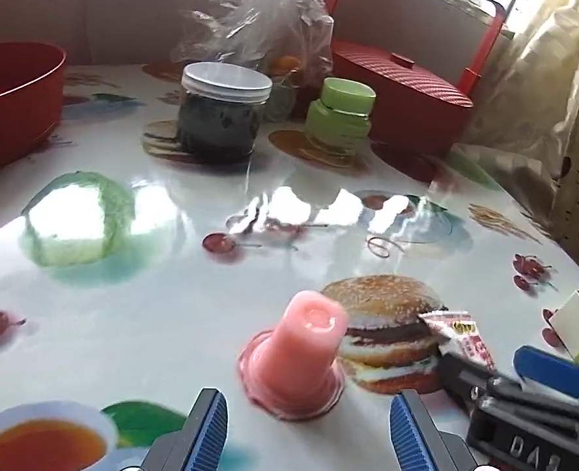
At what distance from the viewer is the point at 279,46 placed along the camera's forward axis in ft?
1.234

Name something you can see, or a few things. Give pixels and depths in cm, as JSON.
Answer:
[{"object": "pink candle", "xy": [302, 356], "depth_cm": 14.5}]

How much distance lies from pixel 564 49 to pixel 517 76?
0.133 m

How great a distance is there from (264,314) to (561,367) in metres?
0.170

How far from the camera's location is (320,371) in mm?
149

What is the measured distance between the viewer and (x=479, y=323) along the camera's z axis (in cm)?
23.8

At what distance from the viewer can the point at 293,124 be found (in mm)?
402

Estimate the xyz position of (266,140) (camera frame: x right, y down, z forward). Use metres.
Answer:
(-0.021, -0.086, 0.355)

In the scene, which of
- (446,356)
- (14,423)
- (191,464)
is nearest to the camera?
(191,464)

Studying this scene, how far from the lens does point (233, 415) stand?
0.150m

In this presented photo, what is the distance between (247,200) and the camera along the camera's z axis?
0.271m

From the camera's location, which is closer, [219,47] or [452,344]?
[452,344]

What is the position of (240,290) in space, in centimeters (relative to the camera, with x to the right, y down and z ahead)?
(-2.6, 2.8, 20.4)

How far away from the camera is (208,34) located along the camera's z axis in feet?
1.158

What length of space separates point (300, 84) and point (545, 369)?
344mm

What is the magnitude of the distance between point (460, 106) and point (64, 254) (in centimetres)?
43.2

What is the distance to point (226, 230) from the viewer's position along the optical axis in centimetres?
23.9

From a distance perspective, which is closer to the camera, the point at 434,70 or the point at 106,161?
the point at 106,161
